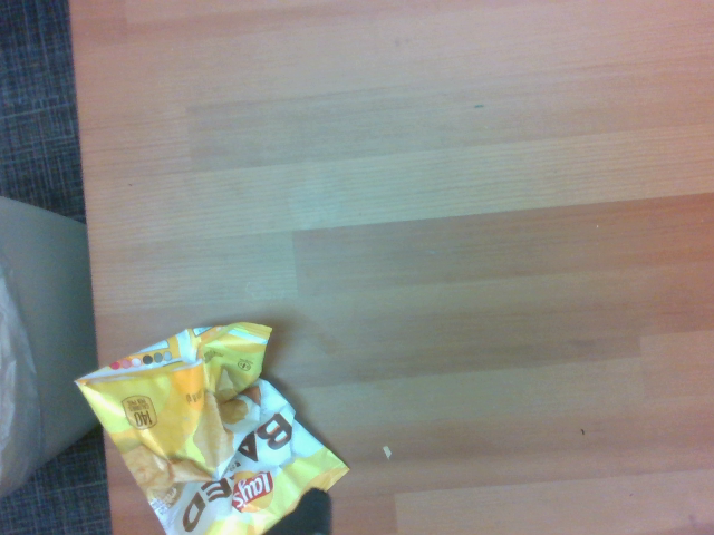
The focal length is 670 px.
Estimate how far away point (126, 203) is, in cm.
45.2
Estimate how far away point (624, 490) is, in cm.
43.9
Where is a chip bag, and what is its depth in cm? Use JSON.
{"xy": [212, 443], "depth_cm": 37.6}
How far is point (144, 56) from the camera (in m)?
0.46
